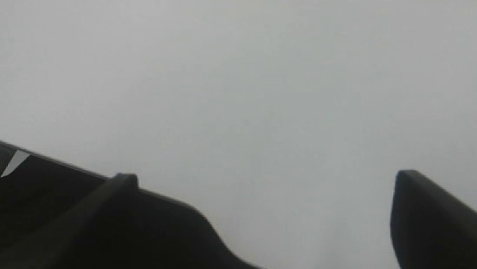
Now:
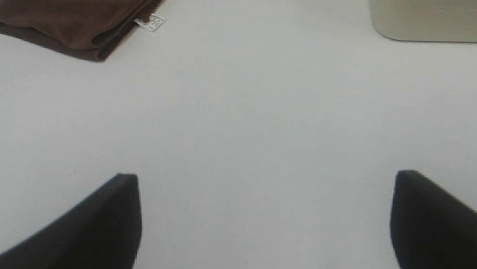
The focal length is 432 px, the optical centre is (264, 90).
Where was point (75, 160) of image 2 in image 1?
[149, 70]
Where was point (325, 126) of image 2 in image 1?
[415, 91]
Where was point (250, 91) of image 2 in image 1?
[339, 34]
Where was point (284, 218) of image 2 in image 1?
[349, 180]
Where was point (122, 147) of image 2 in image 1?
[196, 66]
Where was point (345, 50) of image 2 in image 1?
[459, 7]
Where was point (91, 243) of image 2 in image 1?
on the gripper
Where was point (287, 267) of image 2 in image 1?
[342, 231]
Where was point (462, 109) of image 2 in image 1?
out of view
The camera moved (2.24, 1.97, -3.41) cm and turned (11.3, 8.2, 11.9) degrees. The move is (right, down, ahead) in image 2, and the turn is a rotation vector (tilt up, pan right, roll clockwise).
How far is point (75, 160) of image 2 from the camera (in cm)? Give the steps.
Same point in image 1: (149, 70)
Lens distortion: small
Without the rotation = (149, 70) rotated by (-11.3, -8.2, -11.9) degrees = (85, 189)
Shift in y = 189 - 160 = 29 px
Pixels from centre = 189 - 90 = 99 px
Depth = (focal length × move down - pixels from centre × move ahead) / shift = (432 × 1.97 - 99 × (-3.41)) / 29 = (851.04 - (-337.59)) / 29 = 1188.63 / 29 = 41.0 cm
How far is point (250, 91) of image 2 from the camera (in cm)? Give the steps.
Same point in image 1: (339, 34)
Lens distortion: small
Without the rotation = (339, 34) rotated by (-11.3, -8.2, -11.9) degrees = (272, 112)
Shift in x = 272 - 250 = 22 px
Pixels from centre = 272 - 264 = 8 px
Depth = (focal length × move right - pixels from centre × move ahead) / shift = (432 × 2.24 - 8 × (-3.41)) / 22 = (967.68 - (-27.28)) / 22 = 994.96 / 22 = 45.2 cm
